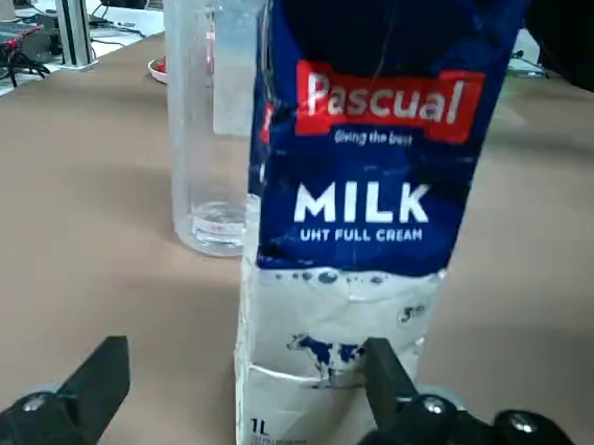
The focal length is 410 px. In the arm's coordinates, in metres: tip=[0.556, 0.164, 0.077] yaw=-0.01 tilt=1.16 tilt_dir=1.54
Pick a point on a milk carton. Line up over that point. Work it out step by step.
Milk carton: at (358, 207)
Spot straight below the gripper: (249, 342)
Gap right in the image ≈ 0.031 m
Gap up in the image ≈ -0.003 m
Image right, in the arm's axes = (cos(yaw), sin(yaw)) = (cos(-0.01), sin(-0.01)) = (1.000, -0.010)
Image up, in the arm's axes = (-sin(yaw), cos(yaw)) = (0.010, 1.000)
Move = gap right · image right + gap up · image up = 0.031 · (1.000, -0.010) + (-0.003) · (0.010, 1.000) = (0.031, -0.003) m
Target = tip + move = (0.556, 0.164) + (0.031, -0.003) = (0.587, 0.161) m
Length of the move = √(0.031² + (-0.003)²) = 0.031 m
Lined up before moving (within 0.02 m)? 0.031 ≥ 0.02, so no
